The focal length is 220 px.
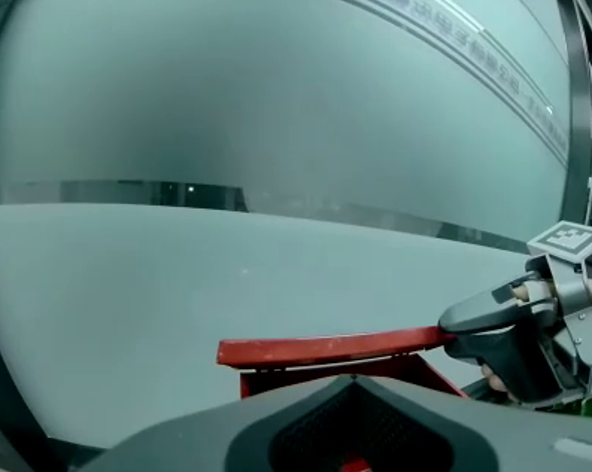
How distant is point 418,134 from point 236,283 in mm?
492

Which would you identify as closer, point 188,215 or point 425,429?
point 425,429

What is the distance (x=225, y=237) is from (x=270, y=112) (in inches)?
9.03

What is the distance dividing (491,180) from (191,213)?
0.759m

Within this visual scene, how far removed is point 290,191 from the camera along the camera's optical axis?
16.24 inches

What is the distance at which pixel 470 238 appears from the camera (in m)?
0.519

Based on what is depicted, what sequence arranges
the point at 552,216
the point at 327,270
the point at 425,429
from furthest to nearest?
the point at 552,216, the point at 327,270, the point at 425,429

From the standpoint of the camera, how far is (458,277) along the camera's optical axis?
1.740ft

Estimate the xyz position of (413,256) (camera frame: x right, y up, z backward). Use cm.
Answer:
(28.0, -4.6, -48.5)

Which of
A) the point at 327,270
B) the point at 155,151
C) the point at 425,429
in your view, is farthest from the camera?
the point at 327,270

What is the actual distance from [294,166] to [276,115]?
0.094 meters

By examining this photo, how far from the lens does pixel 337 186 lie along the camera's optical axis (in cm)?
42.7

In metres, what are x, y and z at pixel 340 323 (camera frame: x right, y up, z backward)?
(0.096, -0.198, -0.473)

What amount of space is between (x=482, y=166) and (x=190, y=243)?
0.731 metres

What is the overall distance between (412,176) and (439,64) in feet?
0.995

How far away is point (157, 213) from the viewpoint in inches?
14.69

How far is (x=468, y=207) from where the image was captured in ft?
1.634

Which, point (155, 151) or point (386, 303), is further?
point (386, 303)

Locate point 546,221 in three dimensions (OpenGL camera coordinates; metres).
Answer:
(1.071, 0.109, -0.609)

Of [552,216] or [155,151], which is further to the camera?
[552,216]

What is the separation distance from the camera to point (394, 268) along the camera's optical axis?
1.574 feet

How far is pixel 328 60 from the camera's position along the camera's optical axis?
37.7 centimetres

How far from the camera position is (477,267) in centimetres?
54.3
